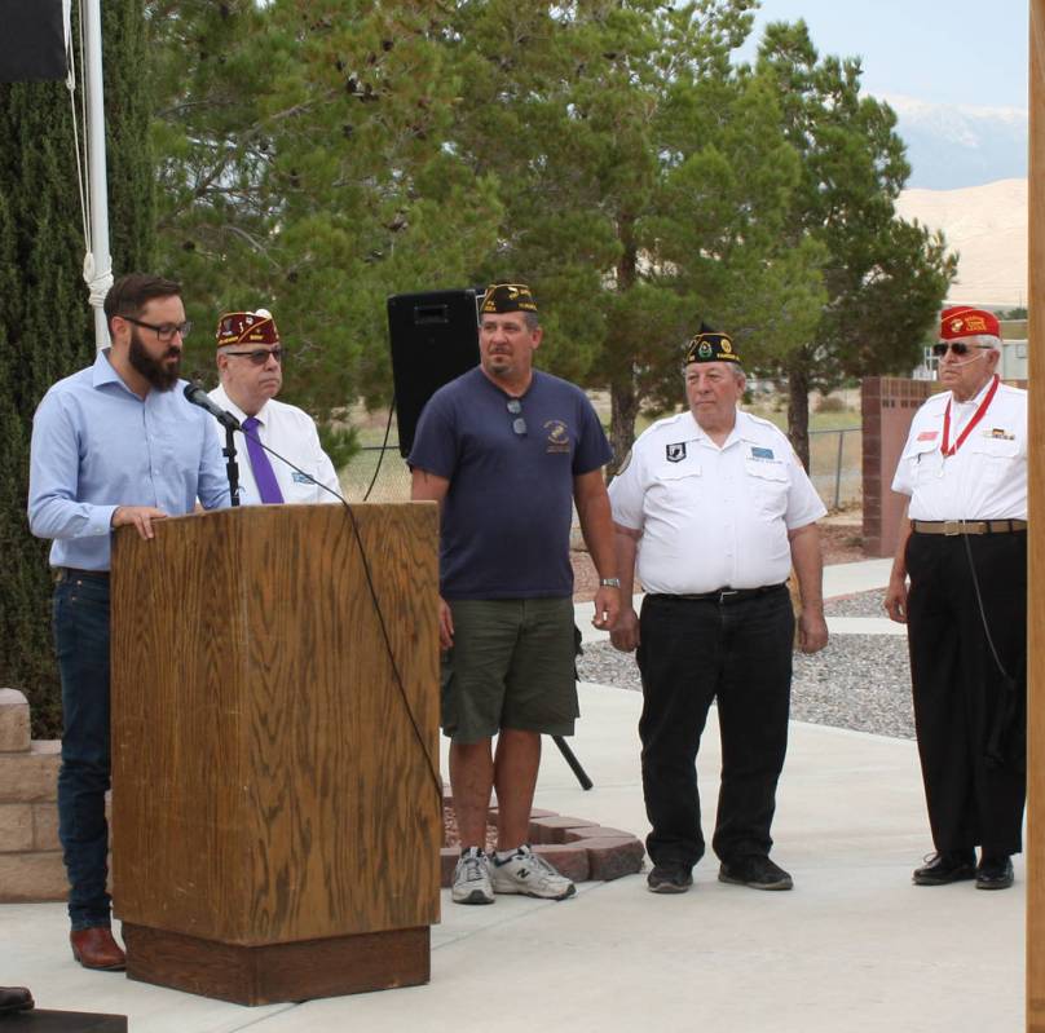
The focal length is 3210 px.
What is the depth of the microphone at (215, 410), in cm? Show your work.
Opposite edges: (184, 388), (241, 429)
Real size across the line of sight ≈ 18.1 cm
Apparent size = √((241 − 184)² + (429 − 388)²) = 70 px
Depth = focal length × real size ÷ apparent size = 3210 × 18.1 ÷ 70 = 830.0 cm
